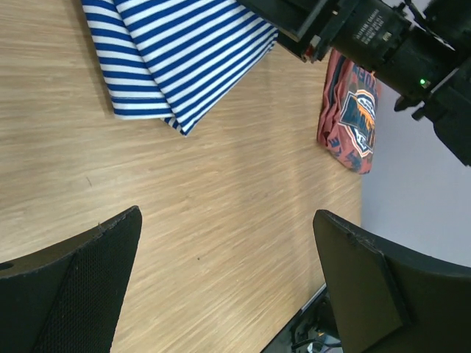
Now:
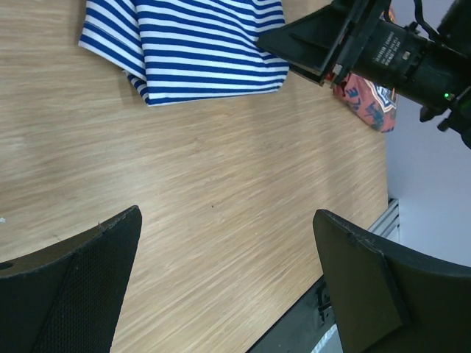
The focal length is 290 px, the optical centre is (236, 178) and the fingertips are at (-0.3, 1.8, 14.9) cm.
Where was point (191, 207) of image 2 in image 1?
[178, 262]
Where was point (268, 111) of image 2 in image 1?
[256, 164]
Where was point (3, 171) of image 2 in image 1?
out of view
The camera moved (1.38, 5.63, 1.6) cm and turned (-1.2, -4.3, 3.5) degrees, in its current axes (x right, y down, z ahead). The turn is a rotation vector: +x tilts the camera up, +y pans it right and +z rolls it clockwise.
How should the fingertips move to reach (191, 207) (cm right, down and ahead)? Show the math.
Same point in image 1: (178, 262)
Lens distortion: small
Corrected for the turn = (178, 262) rotated by (1.2, 4.3, -3.5) degrees = (206, 257)
Parallax in y = 257 - 207 = 50 px
Pixels from centre = 257 - 178 = 79 px
Depth = (focal length * move down - pixels from centre * move ahead) / parallax = (290 * 5.63 - 79 * 1.6) / 50 = (1632.7 - 126.4) / 50 = 1506.3 / 50 = 30.1 cm
Right of the camera = (x - centre x) * depth / focal length = (191 - 236) * 30.1 / 290 = -4.7 cm
Down from the camera = (y - centre y) * depth / focal length = (207 - 178) * 30.1 / 290 = 3.0 cm
From the fingertips = (right, down, depth) - fingertips = (-4.7, 3.0, 30.1) - (-0.3, 1.8, 14.9) = (-4.4, 1.2, 15.2) cm
Would closing now pinch that exact spot? no
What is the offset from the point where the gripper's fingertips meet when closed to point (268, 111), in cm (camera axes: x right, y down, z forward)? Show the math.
Same point in image 1: (256, 164)
Lens distortion: small
Corrected for the turn = (256, 164) rotated by (1.2, 4.3, -3.5) degrees = (277, 156)
Parallax in y = 156 - 111 = 45 px
Pixels from centre = 156 - 178 = -22 px
Depth = (focal length * move down - pixels from centre * move ahead) / parallax = (290 * 5.63 - (-22) * 1.6) / 45 = (1632.7 - (-35.2)) / 45 = 1667.9 / 45 = 37.1 cm
Right of the camera = (x - centre x) * depth / focal length = (268 - 236) * 37.1 / 290 = 4.1 cm
Down from the camera = (y - centre y) * depth / focal length = (111 - 178) * 37.1 / 290 = -8.6 cm
From the fingertips = (right, down, depth) - fingertips = (4.1, -8.6, 37.1) - (-0.3, 1.8, 14.9) = (4.4, -10.4, 22.2) cm
Would closing now pinch that exact spot? no
